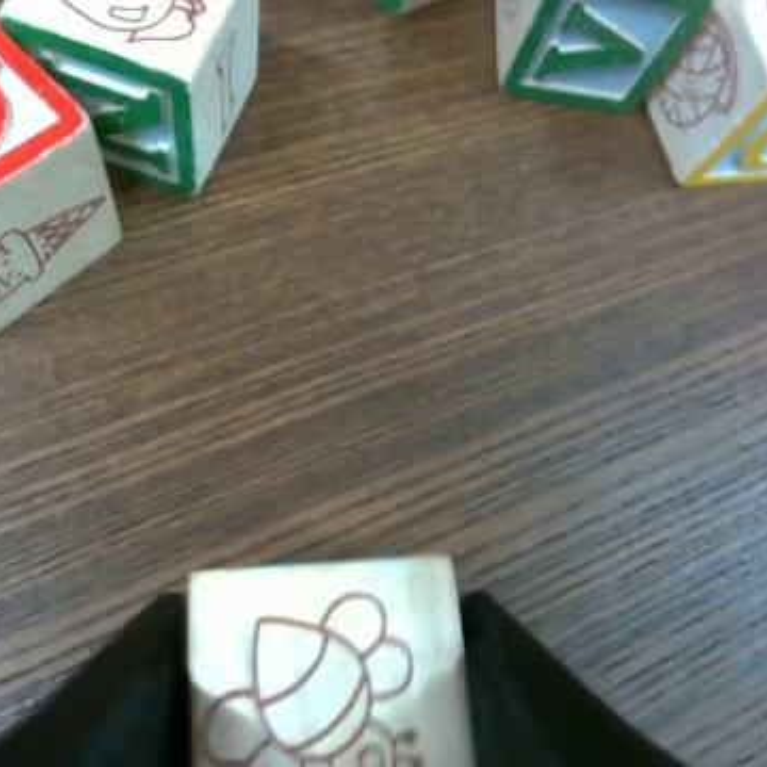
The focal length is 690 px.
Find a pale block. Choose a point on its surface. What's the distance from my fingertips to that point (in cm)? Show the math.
Where the fingertips would meet: at (324, 630), depth ≈ 9.5 cm
Pale block: at (324, 646), depth ≈ 7.7 cm
Ahead = object depth - fingertip depth = 7.7 - 9.5 = -1.8 cm
Right of the fingertips ≈ 0.0 cm
Down from the fingertips ≈ -0.5 cm
Total distance = √(ahead² + right² + down²) = √((-1.8)² + 0.0² + (-0.5)²) = 1.9 cm
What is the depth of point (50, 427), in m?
0.111
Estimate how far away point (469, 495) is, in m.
0.116
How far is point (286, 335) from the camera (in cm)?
12.2
